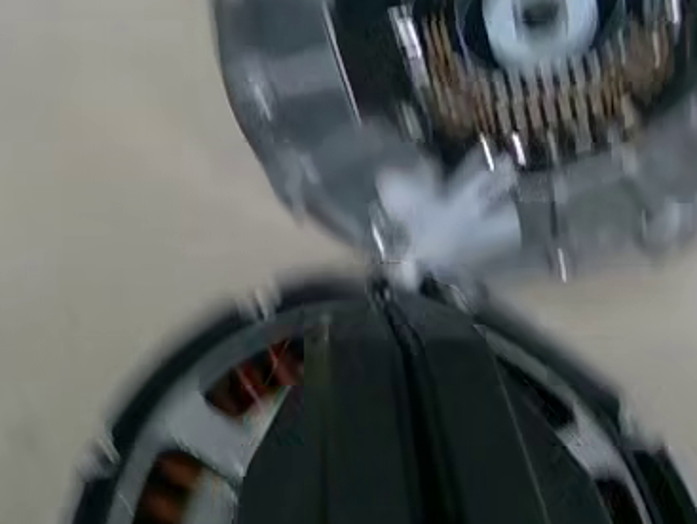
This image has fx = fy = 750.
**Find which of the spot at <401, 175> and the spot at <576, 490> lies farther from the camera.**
spot at <401, 175>

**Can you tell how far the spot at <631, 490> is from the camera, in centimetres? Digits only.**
10

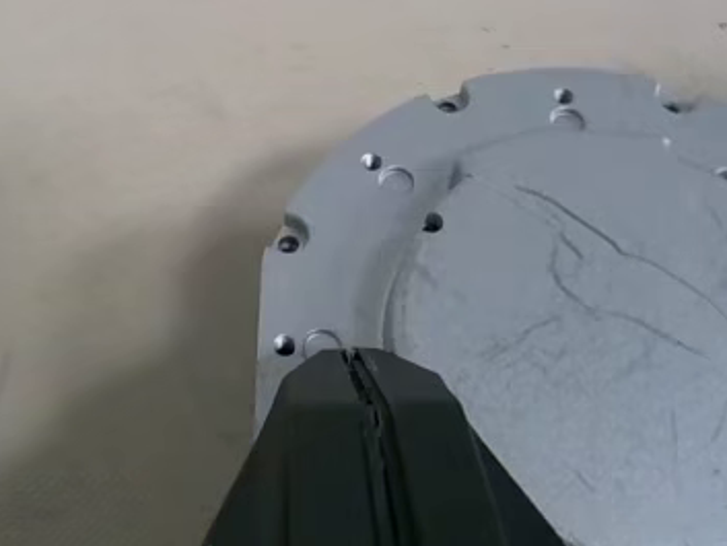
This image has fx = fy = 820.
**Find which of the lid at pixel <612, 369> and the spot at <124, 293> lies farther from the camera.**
spot at <124, 293>

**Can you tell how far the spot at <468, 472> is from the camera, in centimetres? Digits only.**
7

